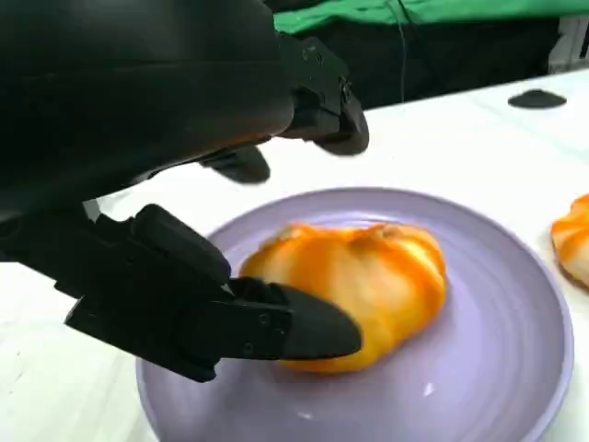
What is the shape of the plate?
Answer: Round, with a raised rim
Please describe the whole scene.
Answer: A black robotic hand reaches over a purple plate on a white surface, with an orange and cream bread-like item on the plate. Part of a similar item is visible at the right edge. Behind the table there is a dark area with green material above it.
Which one is more distant from the lens: the surface at (205, 346) or the surface at (419, 245)?
Answer: surface at (419, 245)
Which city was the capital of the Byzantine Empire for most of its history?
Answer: Constantinople, now called Istanbul, was its capital for most of its history.
I'd like to know the distance between the plate @ (514, 367) and the bread @ (359, 284). Measure in centimeters. Number only.
Answer: 7.5
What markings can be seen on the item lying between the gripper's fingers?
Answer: It has darker orange streaks running over a paler, cream-coloured surface.
